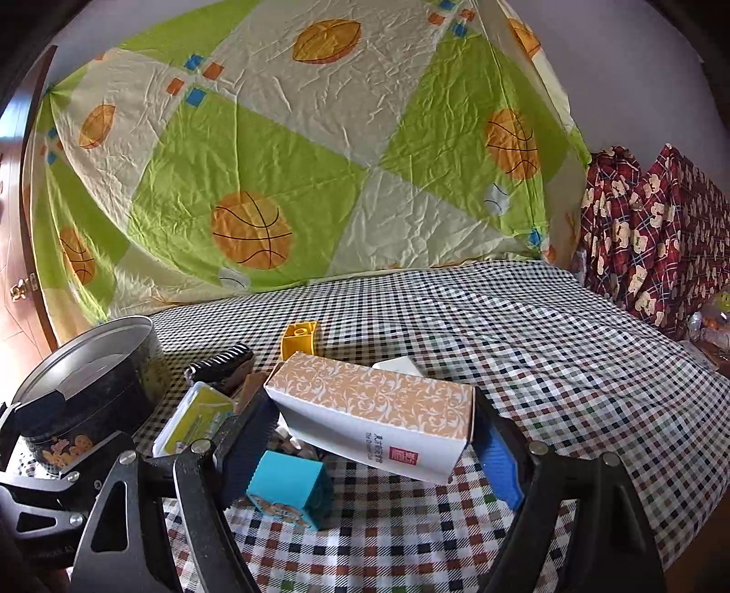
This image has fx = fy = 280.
Query: What is the distance between the camera and the checked cloth at [570, 365]?
Result: 22.0 cm
Query: For this image, is the teal block at [290, 486] less than 20 cm away from the camera?
Result: yes
Query: Pixel [380, 287] nearer to the lens than the long cardboard box at [379, 410]?
Result: no
Query: How much farther from the viewer is pixel [294, 79] than pixel [220, 457]?
Result: 30.3 cm
Query: what's the real distance the long cardboard box at [379, 410] to the checked cloth at [570, 365]
Result: 23.6 cm
Query: Which one is less deep in the scene, pixel [166, 231] or pixel [501, 357]?
Result: pixel [501, 357]
Query: Give the depth of pixel [451, 352] relative to the camera.
Result: 27.8 cm
